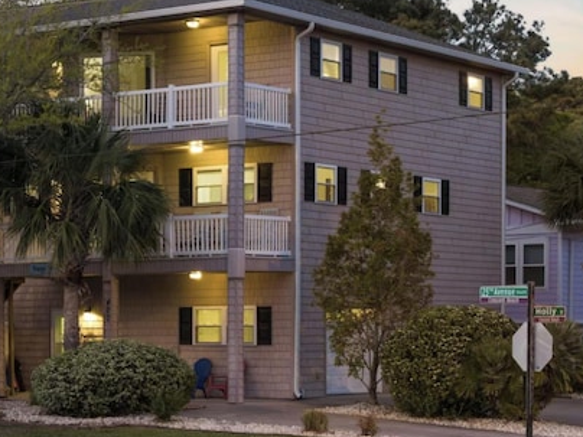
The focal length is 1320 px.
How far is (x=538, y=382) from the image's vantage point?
24929mm

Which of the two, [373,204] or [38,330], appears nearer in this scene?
[373,204]

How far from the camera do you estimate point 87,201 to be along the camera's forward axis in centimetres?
2899

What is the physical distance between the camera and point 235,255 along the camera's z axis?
3030 centimetres

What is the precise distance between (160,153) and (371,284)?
8426mm

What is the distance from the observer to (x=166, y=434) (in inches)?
920

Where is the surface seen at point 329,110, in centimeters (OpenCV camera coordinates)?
(96, -273, 3336)

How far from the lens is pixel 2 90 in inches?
1081

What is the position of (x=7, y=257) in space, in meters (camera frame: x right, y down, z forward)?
(-7.24, 1.00, 33.50)

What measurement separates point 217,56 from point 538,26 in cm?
3582

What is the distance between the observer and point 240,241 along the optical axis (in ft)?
99.8

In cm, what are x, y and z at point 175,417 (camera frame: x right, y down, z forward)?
(-231, 396, 2621)

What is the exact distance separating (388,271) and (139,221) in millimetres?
5690

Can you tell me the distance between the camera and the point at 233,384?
3038 cm

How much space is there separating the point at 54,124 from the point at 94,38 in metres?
3.63

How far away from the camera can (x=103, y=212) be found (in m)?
28.5

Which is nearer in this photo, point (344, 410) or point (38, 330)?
point (344, 410)

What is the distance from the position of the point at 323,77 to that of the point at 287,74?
114 cm

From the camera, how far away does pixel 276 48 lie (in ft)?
108

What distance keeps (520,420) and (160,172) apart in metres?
12.4

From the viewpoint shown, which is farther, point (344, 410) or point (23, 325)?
point (23, 325)
